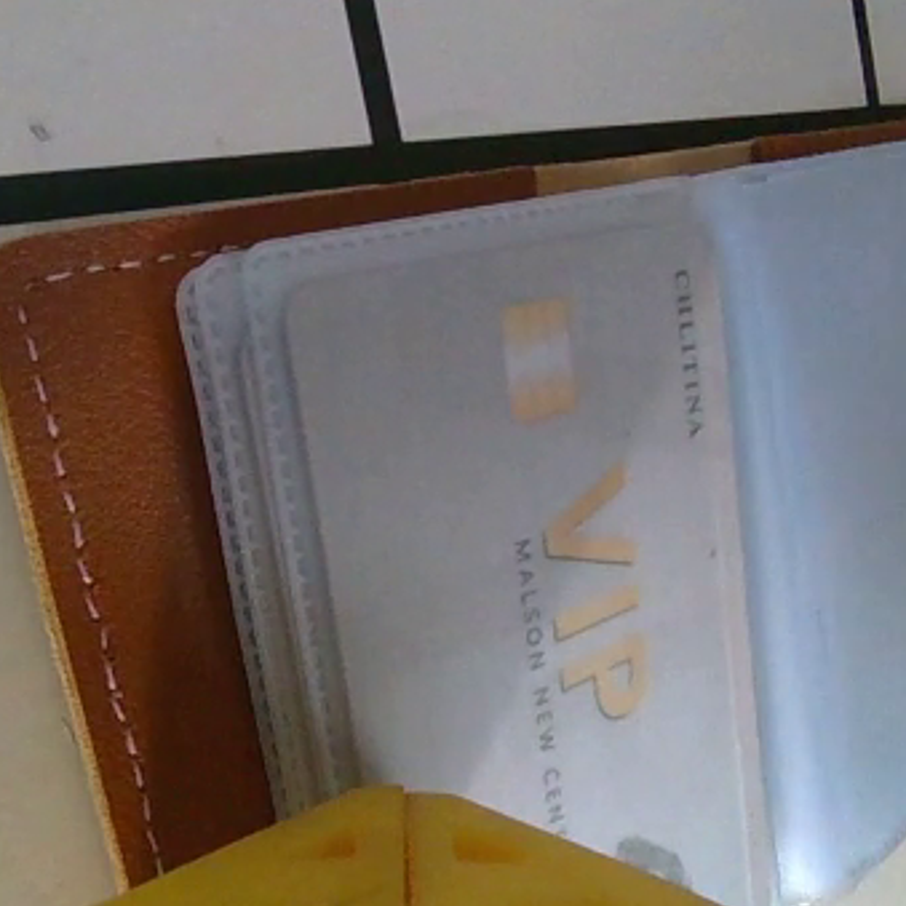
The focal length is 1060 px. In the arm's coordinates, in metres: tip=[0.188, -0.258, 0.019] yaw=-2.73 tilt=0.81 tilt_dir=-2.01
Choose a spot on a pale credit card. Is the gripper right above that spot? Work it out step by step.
Pale credit card: pixel (541, 591)
Where the gripper would land: (317, 817)
Gap right in the picture ~ 0.016 m
Gap up in the picture ~ 0.022 m
Picture right, in the arm's axes = (cos(yaw), sin(yaw)) = (cos(-2.73), sin(-2.73)) = (-0.916, -0.400)
Picture up, in the arm's axes = (-sin(yaw), cos(yaw)) = (0.400, -0.916)
Move = gap right * picture right + gap up * picture up = 0.016 * (-0.916, -0.400) + 0.022 * (0.400, -0.916) = (-0.006, -0.027) m
New position = tip + move = (0.188, -0.258) + (-0.006, -0.027) = (0.182, -0.285) m
Length of the move = sqrt((-0.006)**2 + (-0.027)**2) = 0.028 m
Lined up (within 0.02 m)? 0.028 >= 0.02, so no
